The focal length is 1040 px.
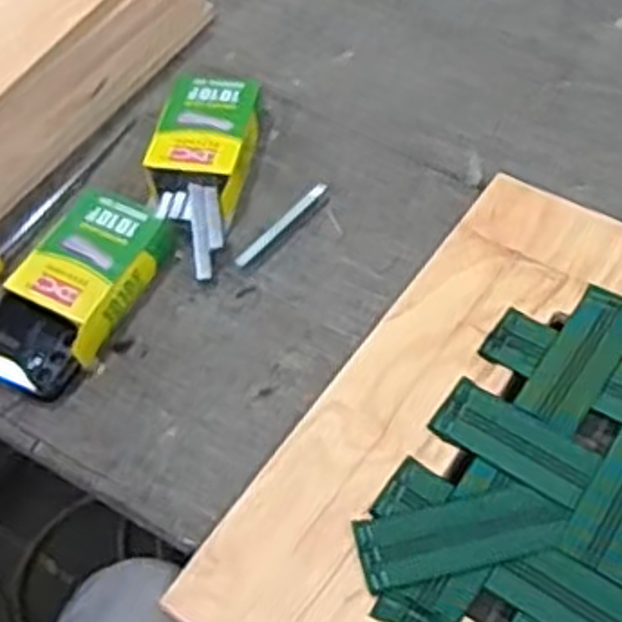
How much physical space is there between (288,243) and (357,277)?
6.4 centimetres

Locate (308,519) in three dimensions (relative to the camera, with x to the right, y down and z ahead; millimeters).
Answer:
(-2, 131, 660)

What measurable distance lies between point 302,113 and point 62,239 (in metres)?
0.24

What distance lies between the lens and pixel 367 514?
658mm

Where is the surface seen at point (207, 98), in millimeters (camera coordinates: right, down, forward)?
(-87, -177, 862)

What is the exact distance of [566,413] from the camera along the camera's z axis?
0.69 meters

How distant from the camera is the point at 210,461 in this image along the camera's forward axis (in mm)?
712

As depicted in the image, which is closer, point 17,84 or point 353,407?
point 353,407

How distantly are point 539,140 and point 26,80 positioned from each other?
1.387ft

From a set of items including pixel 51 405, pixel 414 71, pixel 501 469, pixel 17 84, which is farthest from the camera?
pixel 414 71

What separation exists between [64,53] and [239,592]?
0.47 meters

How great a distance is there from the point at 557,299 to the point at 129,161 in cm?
38.5

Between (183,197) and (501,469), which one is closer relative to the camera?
(501,469)

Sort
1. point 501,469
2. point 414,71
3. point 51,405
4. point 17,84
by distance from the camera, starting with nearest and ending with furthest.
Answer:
point 501,469
point 51,405
point 17,84
point 414,71

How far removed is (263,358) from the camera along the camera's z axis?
2.485 feet

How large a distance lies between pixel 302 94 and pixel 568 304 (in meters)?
0.32

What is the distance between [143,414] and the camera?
2.414 feet

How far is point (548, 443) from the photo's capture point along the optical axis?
681mm

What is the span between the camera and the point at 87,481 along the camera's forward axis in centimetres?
71.0

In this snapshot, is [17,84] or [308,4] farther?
[308,4]

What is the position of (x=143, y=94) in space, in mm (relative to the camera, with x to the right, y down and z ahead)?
(-150, -194, 927)

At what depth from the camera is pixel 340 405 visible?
708 millimetres

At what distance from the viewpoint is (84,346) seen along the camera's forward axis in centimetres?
75.3
